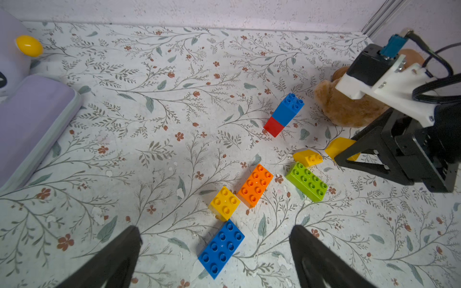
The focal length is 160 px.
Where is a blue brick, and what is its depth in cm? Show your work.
Pixel: (215, 256)
Endpoints: (210, 241), (231, 256)
Apparent size = sqrt((231 - 210)^2 + (256 - 241)^2) = 26 px
Physical size ≈ 3.3 cm
Distance from the camera = focal length * physical size / apparent size = 160 * 3.3 / 26 = 20.3 cm
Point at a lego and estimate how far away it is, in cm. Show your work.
Pixel: (300, 176)
Endpoints: (301, 190), (314, 174)
Apparent size = sqrt((314 - 301)^2 + (190 - 174)^2) = 21 px
Physical size ≈ 3.5 cm
Distance from the camera = focal length * physical size / apparent size = 160 * 3.5 / 21 = 26.7 cm
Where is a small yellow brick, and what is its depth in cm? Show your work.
Pixel: (224, 203)
Endpoints: (215, 197), (233, 212)
Apparent size = sqrt((233 - 215)^2 + (212 - 197)^2) = 23 px
Physical size ≈ 3.1 cm
Distance from the camera = focal length * physical size / apparent size = 160 * 3.1 / 23 = 21.6 cm
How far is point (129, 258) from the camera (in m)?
0.084
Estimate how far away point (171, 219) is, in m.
0.238
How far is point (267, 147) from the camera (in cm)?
31.1
